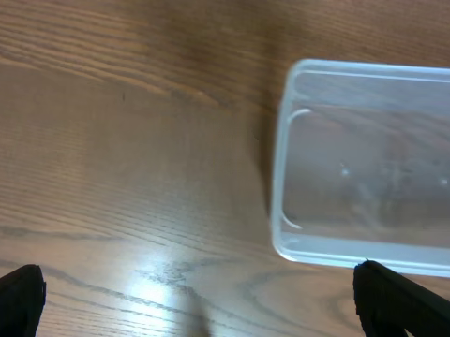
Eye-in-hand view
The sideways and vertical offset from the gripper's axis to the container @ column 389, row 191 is 0.23 metres to the right and 0.12 metres down.
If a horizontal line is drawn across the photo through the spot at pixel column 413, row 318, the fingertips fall above it.
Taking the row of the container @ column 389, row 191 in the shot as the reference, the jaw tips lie below it.
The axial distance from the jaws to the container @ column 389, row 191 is 0.26 metres.
